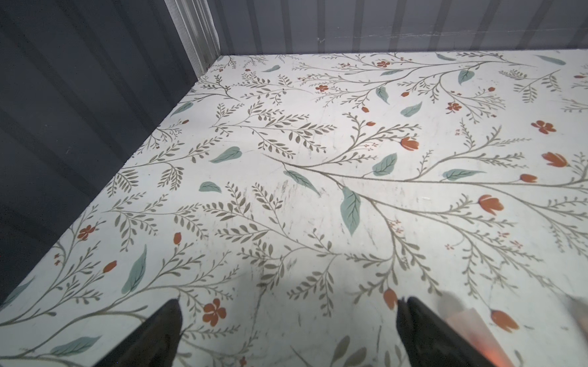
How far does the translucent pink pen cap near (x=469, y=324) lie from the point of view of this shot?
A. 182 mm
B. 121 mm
B. 121 mm
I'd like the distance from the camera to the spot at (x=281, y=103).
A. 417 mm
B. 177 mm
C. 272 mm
C. 272 mm
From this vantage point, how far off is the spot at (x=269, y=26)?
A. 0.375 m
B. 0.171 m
A. 0.375 m
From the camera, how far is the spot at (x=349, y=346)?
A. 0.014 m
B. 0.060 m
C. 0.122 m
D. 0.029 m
C. 0.122 m
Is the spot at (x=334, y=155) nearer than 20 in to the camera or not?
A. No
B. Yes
B. Yes
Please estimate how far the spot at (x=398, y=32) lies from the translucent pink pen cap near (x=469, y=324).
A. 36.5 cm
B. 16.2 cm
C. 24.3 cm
A. 36.5 cm
